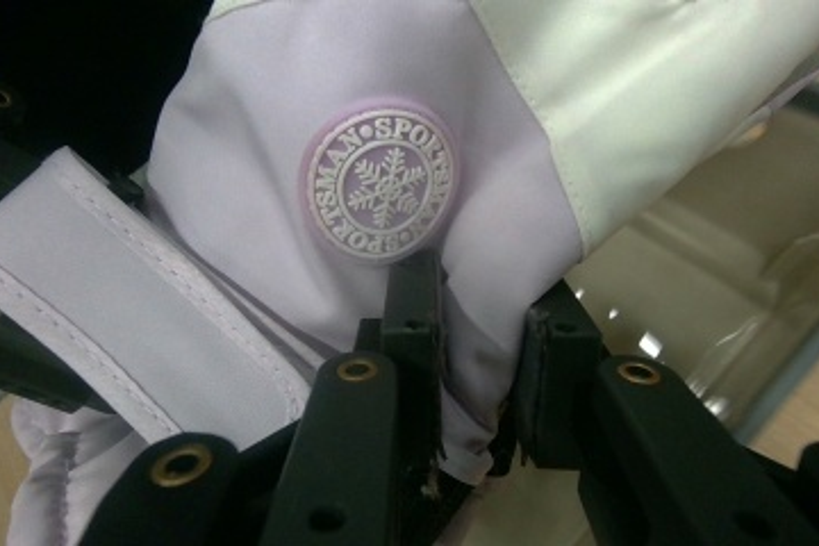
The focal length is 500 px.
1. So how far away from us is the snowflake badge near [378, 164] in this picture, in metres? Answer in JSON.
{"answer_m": 0.083}
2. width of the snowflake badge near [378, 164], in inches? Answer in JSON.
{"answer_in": 1.0}
